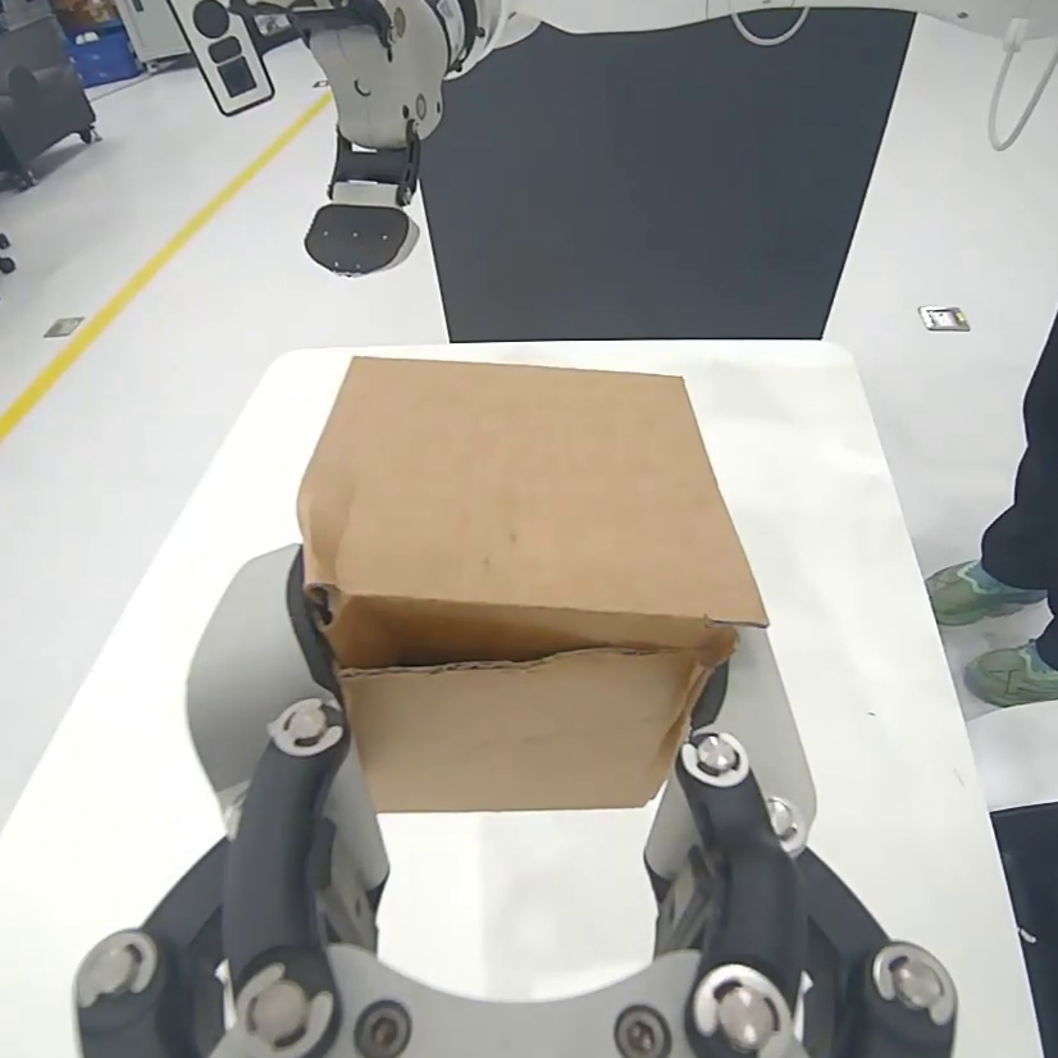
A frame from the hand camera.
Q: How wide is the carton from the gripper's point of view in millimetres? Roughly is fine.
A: 73 millimeters
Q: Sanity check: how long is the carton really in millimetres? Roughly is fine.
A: 103 millimeters
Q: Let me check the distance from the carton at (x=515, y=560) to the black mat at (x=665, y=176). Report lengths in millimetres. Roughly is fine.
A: 1114 millimeters
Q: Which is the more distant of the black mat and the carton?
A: the black mat
